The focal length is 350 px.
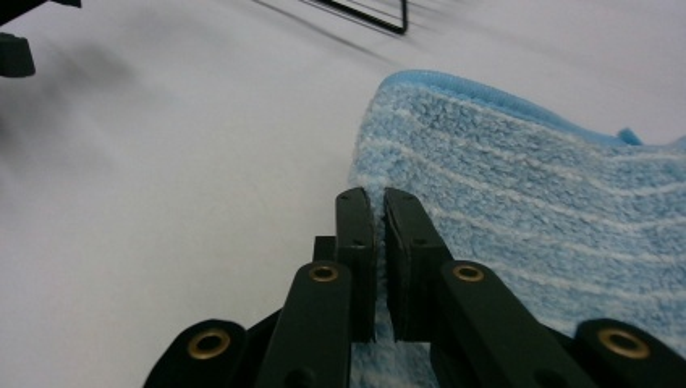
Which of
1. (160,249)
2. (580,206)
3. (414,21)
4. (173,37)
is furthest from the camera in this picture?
(173,37)

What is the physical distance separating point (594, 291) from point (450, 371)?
0.260 ft

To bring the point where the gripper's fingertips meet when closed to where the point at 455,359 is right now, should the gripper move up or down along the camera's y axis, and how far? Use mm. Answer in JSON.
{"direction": "down", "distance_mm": 24}

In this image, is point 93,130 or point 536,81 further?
point 93,130

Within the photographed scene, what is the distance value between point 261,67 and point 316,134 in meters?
0.082

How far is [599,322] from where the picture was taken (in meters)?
0.056

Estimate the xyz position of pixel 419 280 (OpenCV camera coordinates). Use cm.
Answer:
(1.7, 1.9, 7.5)

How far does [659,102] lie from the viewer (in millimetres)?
178

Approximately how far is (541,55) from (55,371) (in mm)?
302

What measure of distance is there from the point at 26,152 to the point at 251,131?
169 millimetres

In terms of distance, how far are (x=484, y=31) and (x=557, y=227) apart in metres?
0.150

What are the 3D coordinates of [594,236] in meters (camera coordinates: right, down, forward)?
(0.095, 0.016, 0.131)

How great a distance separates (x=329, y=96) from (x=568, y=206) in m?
0.144

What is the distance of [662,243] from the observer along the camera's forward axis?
0.121m

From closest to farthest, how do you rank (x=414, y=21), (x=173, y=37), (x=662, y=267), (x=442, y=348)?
(x=442, y=348) < (x=662, y=267) < (x=414, y=21) < (x=173, y=37)

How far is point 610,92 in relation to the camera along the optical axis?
186 mm

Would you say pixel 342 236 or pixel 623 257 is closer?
pixel 342 236

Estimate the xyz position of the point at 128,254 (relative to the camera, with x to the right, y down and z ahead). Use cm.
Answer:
(-11.4, 3.2, 18.6)

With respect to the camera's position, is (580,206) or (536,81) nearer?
(580,206)

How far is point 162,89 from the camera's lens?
0.257m

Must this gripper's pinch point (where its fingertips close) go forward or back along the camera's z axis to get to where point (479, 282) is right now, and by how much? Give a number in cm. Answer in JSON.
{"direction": "back", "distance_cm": 4.8}

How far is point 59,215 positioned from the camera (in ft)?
0.686

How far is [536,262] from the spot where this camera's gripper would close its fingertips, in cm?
6.7

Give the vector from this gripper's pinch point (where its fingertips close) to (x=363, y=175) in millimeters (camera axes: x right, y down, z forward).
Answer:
(-2, -13, 11)

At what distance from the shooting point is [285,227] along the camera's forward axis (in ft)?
0.583

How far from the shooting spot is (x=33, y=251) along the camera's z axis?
19.8 centimetres

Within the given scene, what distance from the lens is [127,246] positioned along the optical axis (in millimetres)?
189
